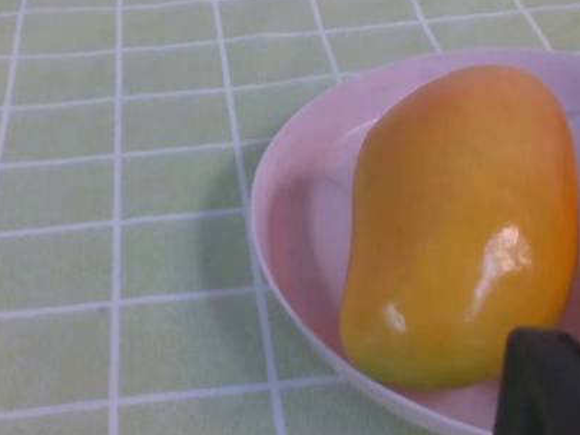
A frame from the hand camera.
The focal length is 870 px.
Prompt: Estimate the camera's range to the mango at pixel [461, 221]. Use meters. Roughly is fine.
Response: About 0.23 meters from the camera.

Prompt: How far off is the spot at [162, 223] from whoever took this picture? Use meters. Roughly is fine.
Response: Close to 0.32 meters.

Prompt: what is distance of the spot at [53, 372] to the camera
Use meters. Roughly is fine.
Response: I'd say 0.27 meters.

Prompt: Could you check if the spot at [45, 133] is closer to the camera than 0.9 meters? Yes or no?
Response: yes

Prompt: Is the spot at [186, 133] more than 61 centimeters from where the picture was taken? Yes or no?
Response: no

